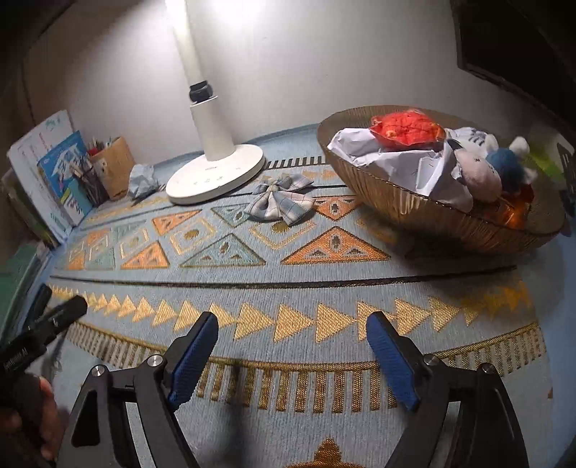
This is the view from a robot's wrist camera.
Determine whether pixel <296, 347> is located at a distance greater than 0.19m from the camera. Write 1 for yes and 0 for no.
0
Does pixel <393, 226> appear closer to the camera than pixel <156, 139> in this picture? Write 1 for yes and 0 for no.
1
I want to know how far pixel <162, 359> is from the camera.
0.067m
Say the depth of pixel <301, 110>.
0.311m
